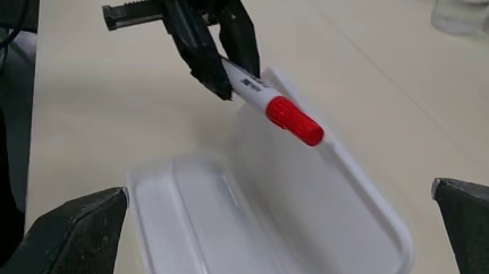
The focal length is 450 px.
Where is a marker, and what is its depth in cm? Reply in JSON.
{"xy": [263, 99], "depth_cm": 23.9}
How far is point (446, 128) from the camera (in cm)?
44.5
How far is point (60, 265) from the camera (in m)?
0.068
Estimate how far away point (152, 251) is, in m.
0.325
